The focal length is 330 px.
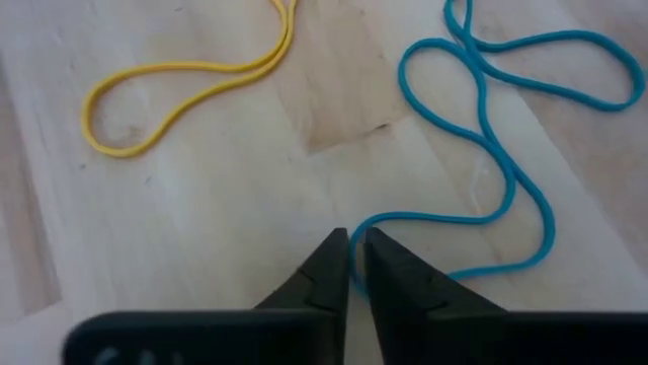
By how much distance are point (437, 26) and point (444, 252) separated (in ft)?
0.286

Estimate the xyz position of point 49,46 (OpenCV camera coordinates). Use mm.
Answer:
(-103, -52, 120)

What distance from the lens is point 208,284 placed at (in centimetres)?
10.5

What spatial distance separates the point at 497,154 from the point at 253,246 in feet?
0.298

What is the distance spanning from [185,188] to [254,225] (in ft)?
0.090

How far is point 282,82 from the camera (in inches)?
4.79

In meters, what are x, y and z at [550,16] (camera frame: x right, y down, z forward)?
(0.089, -0.067, 0.129)

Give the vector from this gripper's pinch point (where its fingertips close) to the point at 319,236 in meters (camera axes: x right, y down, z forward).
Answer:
(-0.013, -0.002, 0.000)

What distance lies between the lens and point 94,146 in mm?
113

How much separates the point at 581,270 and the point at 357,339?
7.8 centimetres

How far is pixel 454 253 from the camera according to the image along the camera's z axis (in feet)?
0.357

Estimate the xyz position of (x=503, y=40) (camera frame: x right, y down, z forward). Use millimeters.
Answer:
(69, -57, 126)

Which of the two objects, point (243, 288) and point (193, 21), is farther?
point (193, 21)

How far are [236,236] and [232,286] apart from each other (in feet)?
0.052

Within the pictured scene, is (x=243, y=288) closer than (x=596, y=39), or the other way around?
(x=243, y=288)

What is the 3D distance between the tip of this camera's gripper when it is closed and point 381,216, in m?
0.012

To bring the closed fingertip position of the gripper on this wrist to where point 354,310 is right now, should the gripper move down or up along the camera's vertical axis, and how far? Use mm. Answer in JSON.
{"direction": "down", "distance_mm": 20}

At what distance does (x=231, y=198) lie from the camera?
0.112m

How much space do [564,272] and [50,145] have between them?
18.0cm

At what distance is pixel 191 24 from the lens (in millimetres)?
125

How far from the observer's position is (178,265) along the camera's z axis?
106 mm

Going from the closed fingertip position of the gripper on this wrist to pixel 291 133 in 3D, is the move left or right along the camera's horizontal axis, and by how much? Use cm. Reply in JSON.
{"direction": "left", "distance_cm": 2.3}

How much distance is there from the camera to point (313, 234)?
0.109 meters

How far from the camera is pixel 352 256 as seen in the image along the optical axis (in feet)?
0.352
